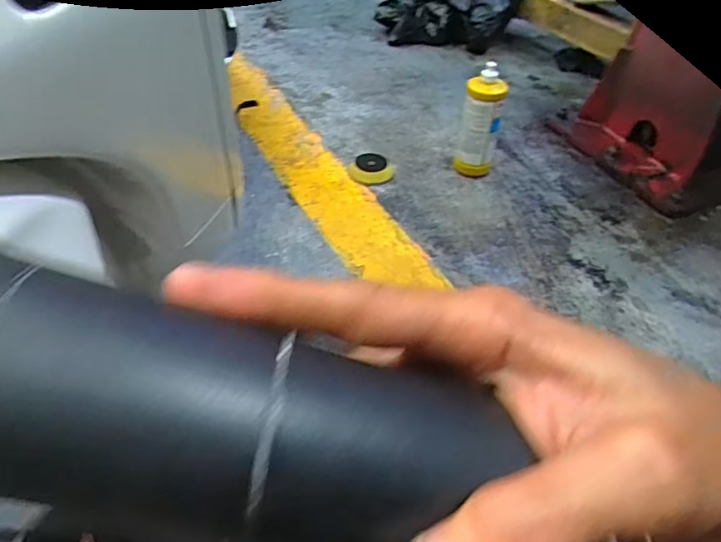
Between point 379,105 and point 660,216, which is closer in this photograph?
point 660,216

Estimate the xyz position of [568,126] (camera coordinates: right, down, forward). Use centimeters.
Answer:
(49.5, -34.3, 129.3)

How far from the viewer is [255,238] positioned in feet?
3.497

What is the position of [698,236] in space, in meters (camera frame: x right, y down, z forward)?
(0.631, -0.064, 1.014)

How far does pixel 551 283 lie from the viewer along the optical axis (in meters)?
0.973

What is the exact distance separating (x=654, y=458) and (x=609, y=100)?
1.331 m

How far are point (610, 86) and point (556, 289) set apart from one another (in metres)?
0.599

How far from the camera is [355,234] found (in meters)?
1.087

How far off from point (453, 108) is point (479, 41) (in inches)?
14.58

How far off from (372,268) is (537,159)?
0.543 metres

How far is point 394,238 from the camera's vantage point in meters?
1.073

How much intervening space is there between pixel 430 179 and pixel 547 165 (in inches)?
11.25

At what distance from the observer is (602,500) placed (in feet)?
0.388

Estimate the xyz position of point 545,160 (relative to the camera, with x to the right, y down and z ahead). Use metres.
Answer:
(0.432, -0.257, 1.271)

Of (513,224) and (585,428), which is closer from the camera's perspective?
(585,428)

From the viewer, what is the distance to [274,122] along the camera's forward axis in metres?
1.398

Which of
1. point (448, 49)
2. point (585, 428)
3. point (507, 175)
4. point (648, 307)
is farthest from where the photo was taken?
point (448, 49)

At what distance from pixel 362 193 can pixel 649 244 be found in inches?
23.13

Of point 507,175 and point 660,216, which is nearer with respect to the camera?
point 660,216

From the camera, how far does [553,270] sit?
1.009 meters

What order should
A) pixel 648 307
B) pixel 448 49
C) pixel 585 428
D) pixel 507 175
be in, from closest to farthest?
1. pixel 585 428
2. pixel 648 307
3. pixel 507 175
4. pixel 448 49

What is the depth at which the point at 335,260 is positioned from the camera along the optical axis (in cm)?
103.6

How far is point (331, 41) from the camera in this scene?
1.784 meters
